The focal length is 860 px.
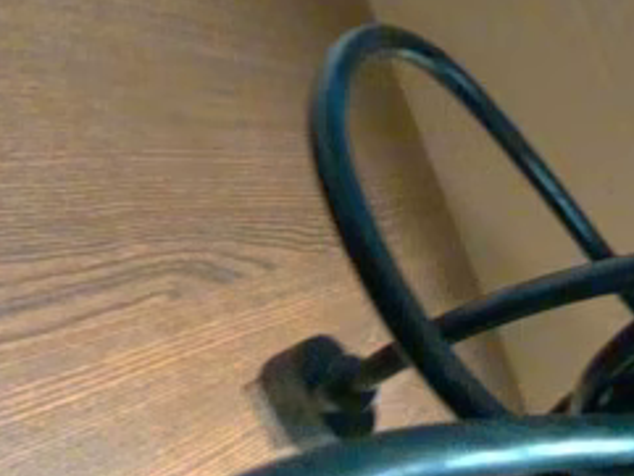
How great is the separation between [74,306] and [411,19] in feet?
1.857

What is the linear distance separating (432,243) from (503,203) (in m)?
0.103

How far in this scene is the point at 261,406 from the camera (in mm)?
429

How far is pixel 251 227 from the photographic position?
0.482 m

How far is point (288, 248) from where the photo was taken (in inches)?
20.10

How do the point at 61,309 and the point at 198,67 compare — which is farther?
the point at 198,67

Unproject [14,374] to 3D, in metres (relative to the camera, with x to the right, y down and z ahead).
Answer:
(-0.107, 0.048, 0.304)

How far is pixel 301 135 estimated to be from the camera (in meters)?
0.581

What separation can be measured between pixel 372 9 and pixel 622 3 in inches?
9.15

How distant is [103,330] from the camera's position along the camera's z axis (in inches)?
13.84

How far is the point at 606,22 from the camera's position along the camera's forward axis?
0.740 meters

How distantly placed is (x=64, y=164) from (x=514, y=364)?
0.557 metres

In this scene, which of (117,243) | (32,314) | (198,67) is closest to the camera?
(32,314)

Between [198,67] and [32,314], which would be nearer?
[32,314]

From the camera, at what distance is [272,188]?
0.520 meters

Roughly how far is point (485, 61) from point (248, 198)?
38.7cm

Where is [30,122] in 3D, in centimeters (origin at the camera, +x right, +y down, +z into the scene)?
(-11.9, -4.8, 35.4)

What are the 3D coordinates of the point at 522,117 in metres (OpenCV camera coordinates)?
(0.189, -0.112, 0.782)

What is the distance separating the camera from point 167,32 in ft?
1.558

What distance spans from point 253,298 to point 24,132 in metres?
0.158

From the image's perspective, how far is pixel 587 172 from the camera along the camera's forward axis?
762mm

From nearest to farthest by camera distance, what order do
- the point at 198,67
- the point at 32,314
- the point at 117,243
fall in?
the point at 32,314 → the point at 117,243 → the point at 198,67

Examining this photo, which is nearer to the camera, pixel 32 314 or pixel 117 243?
pixel 32 314
